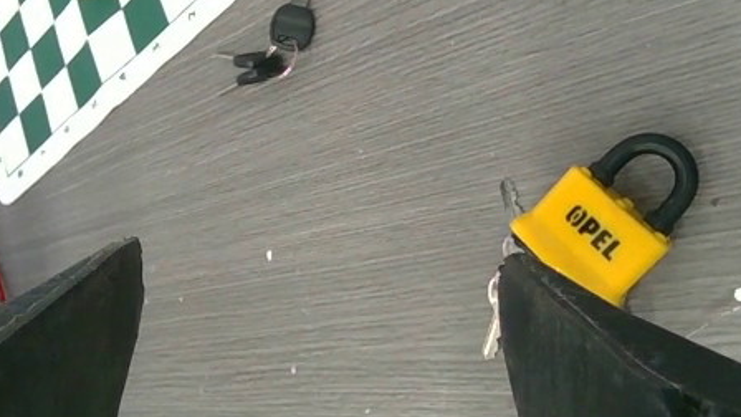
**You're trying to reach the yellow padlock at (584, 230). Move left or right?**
Right.

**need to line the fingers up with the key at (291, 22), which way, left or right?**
Left.

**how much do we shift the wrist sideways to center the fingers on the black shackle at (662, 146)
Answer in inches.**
Right 4.8 in.

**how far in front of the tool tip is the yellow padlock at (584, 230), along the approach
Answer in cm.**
6.8 cm.

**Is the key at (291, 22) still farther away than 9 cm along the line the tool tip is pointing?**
Yes.

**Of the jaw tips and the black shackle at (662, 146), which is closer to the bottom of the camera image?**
The jaw tips.

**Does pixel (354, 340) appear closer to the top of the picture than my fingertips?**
No.

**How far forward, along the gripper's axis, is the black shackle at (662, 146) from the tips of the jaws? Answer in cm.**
8.9 cm.

